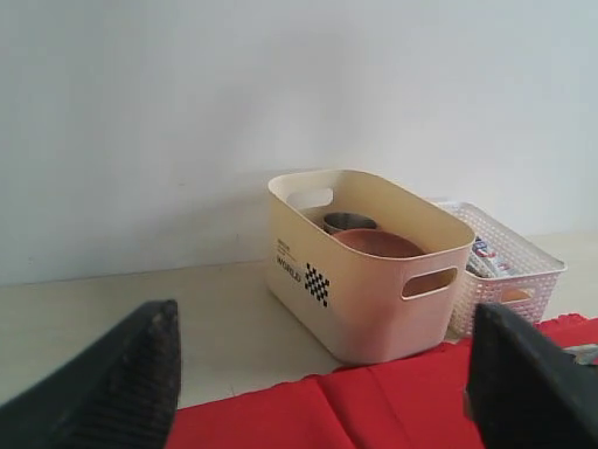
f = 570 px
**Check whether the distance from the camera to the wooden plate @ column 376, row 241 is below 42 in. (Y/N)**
Y

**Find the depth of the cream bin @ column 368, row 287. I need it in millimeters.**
571 mm or so.

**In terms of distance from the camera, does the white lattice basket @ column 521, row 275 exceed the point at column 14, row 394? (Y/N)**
Y

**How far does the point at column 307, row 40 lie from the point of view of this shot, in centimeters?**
68.8 cm from the camera.

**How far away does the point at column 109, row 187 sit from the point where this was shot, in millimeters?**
Estimated at 693 mm.

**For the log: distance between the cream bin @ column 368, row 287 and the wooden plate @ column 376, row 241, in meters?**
approx 0.133 m

